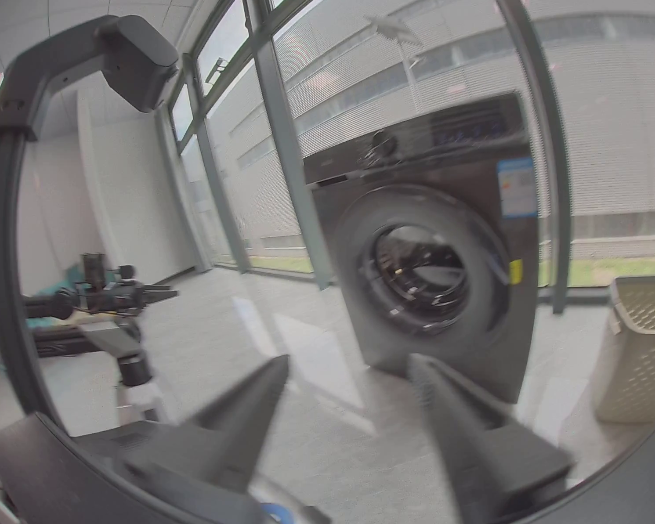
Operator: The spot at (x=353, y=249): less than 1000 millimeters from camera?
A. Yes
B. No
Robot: A
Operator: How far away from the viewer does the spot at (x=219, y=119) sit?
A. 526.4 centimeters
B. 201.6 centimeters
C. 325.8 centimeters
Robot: B
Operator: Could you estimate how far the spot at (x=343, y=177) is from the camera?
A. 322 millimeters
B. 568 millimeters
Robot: B
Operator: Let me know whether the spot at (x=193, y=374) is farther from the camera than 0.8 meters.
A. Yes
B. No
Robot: A
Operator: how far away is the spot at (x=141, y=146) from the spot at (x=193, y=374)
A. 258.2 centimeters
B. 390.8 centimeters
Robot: B
